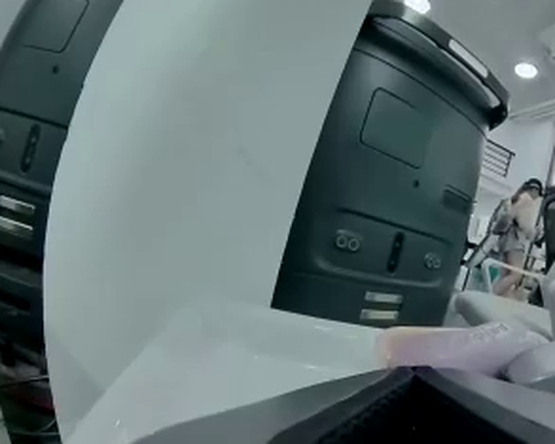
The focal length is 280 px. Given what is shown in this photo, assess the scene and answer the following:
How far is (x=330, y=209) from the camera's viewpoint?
21.11 inches

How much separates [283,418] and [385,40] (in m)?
0.642

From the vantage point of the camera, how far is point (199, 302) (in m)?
0.250

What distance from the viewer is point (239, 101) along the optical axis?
23.6 cm

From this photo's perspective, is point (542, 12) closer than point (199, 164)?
No

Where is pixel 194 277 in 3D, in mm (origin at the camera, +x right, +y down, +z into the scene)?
(-69, 44, 248)

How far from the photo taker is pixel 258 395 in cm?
17.3

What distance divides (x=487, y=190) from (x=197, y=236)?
21.065ft

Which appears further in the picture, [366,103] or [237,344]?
[366,103]

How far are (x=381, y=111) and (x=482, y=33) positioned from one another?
5608 mm

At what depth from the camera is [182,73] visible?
228 millimetres

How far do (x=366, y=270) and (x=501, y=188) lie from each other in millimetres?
6178

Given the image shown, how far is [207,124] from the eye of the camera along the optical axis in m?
0.233

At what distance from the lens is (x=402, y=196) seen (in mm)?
553

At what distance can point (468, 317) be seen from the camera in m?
0.720

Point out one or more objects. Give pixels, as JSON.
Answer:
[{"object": "dish", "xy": [455, 346]}]

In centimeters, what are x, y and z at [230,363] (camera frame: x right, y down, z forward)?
(-3.8, 9.6, 20.0)

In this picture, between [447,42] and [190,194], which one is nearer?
[190,194]
